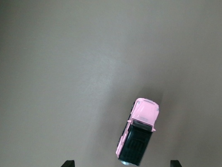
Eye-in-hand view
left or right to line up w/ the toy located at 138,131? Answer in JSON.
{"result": "right"}
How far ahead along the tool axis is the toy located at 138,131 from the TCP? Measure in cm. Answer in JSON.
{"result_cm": 10.9}
